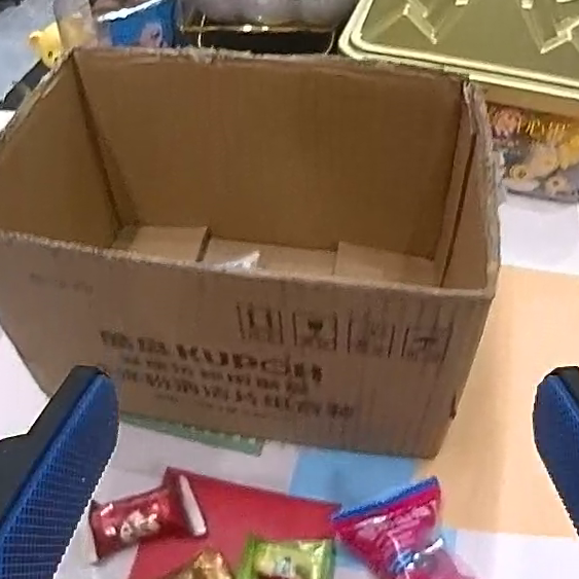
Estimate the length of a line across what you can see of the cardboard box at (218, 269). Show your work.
Real span ≈ 19.8 cm
Endpoints: (195, 424), (250, 55)
Span in pixels = √((250 − 195)² + (424 − 55)²) = 373 px
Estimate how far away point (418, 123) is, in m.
0.341
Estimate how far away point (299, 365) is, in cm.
25.9
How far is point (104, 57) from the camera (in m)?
0.339
